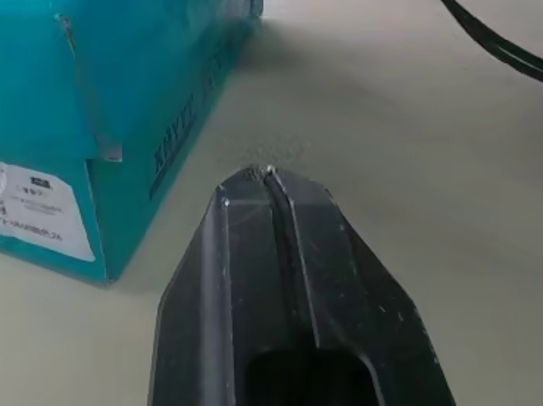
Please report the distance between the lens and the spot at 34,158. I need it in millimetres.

158 mm

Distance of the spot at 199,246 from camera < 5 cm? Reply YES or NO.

NO

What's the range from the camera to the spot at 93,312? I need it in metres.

0.200 m

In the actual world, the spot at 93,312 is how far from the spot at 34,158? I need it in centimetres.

6.6 cm

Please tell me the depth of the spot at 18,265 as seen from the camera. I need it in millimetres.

210 mm

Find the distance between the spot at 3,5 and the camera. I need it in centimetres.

12.5 cm

